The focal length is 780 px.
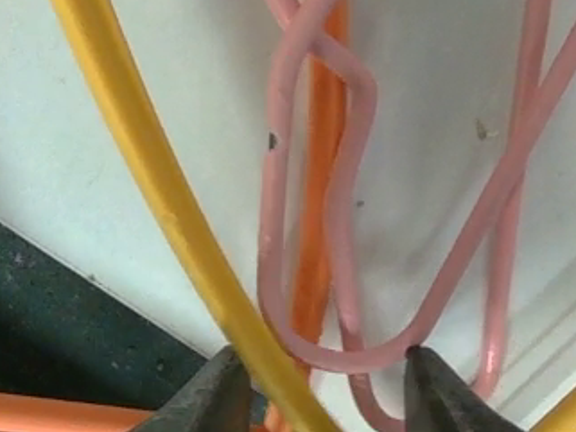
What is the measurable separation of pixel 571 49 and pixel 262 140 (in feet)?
0.199

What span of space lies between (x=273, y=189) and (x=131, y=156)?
1.35 inches

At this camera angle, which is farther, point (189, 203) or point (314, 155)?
point (314, 155)

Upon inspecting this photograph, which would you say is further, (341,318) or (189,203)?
(341,318)

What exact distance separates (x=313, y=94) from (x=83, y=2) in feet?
0.150

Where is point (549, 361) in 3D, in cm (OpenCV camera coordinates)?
(5.6, 3.1, 16.0)

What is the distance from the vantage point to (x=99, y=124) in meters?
0.145

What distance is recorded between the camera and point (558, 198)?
0.152 m

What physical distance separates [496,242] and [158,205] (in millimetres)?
71

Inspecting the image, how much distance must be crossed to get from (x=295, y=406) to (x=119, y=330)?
4.4 cm

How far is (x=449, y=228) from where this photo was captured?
0.499ft

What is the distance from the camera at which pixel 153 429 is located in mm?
99

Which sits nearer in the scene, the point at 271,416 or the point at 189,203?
the point at 189,203

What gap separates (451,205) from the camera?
0.151m

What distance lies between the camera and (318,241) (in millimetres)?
148

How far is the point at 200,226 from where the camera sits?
122mm

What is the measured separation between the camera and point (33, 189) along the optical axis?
0.147 metres

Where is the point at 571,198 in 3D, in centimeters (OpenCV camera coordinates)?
(5.7, -0.3, 15.2)

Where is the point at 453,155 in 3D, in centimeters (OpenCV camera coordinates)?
(3.2, -1.2, 14.9)

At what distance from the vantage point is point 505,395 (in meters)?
0.161

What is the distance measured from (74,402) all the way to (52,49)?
0.065 meters
